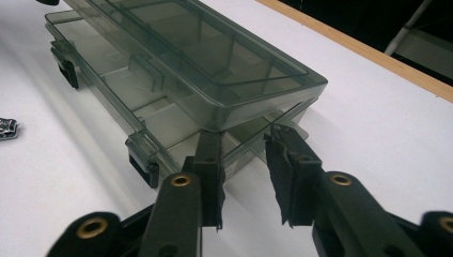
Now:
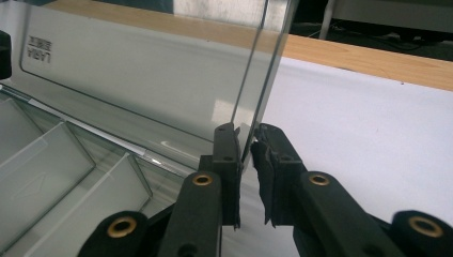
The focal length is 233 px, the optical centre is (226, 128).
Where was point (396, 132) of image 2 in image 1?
[419, 119]
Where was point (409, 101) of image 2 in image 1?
[437, 107]
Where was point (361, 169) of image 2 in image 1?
[388, 127]
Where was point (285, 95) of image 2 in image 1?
[350, 75]
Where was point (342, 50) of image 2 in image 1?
[399, 66]
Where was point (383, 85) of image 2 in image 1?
[421, 92]
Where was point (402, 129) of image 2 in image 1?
[424, 119]
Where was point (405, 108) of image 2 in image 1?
[431, 110]
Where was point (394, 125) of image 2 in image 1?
[419, 115]
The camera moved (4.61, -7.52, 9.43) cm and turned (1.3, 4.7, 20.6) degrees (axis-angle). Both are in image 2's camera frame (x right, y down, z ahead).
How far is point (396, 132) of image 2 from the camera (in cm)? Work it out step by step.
Same point in image 1: (419, 119)
Lens distortion: small
Without the rotation = (419, 119) rotated by (-1.3, -4.7, -20.6) degrees = (375, 65)
Disparity in y = 65 - 132 = -67 px
Pixels from centre = 65 - 128 = -63 px
Depth = (focal length · move down - pixels from centre · move ahead) / disparity = (233 · (-7.52) - (-63) · 9.43) / (-67) = (-1752.16 - (-594.09)) / (-67) = -1158.07 / (-67) = 17.3 cm
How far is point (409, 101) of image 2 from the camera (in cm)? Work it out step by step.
Same point in image 1: (437, 107)
Lens distortion: small
Without the rotation = (437, 107) rotated by (-1.3, -4.7, -20.6) degrees = (386, 49)
Disparity in y = 49 - 101 = -52 px
Pixels from centre = 49 - 128 = -79 px
Depth = (focal length · move down - pixels from centre · move ahead) / disparity = (233 · (-7.52) - (-79) · 9.43) / (-52) = (-1752.16 - (-744.97)) / (-52) = -1007.19 / (-52) = 19.4 cm
